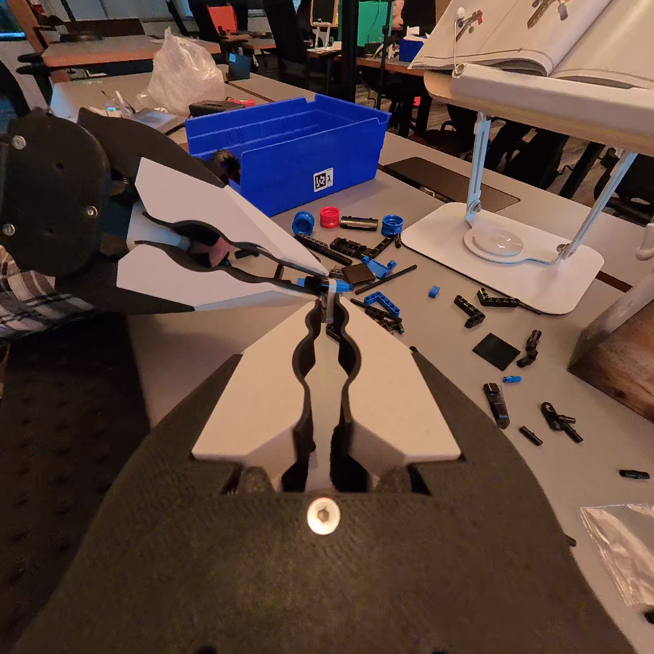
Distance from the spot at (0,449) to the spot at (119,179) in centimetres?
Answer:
Roughly 22.3 centimeters.
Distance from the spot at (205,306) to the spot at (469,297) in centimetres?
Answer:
Roughly 29.3 centimeters.
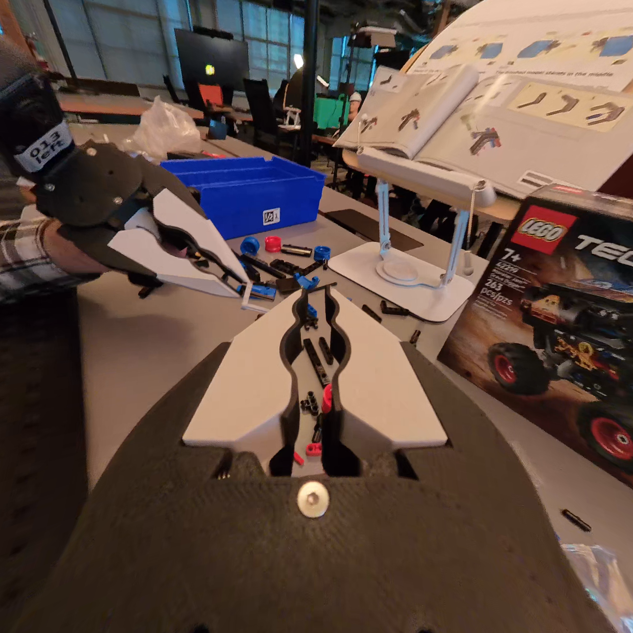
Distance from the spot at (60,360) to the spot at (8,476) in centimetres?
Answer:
Roughly 10.8 centimeters.
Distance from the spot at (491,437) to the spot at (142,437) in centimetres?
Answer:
Roughly 8.4 centimeters.
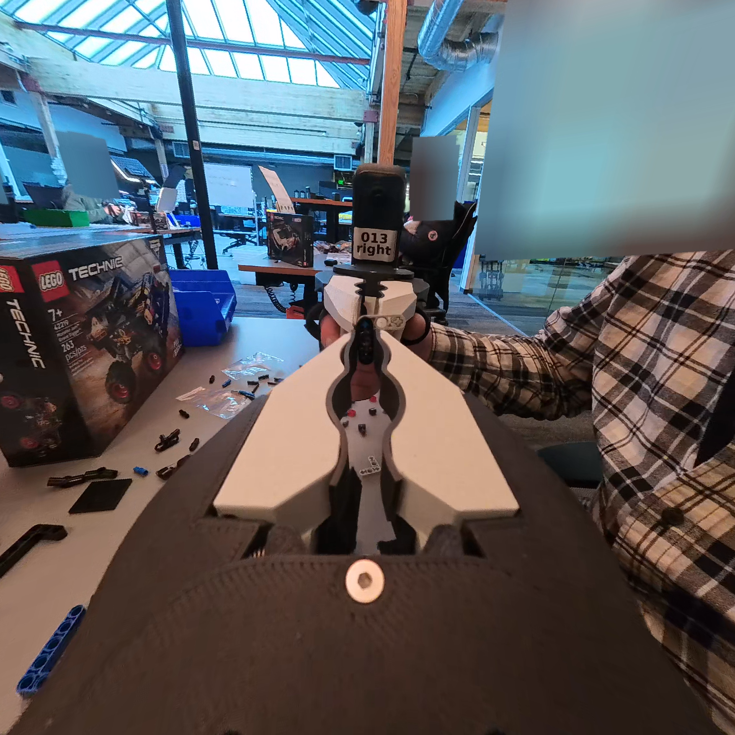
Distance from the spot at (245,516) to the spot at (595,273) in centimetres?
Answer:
Roughly 520.6 centimeters.
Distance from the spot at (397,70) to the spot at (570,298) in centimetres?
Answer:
Roughly 321.7 centimeters.
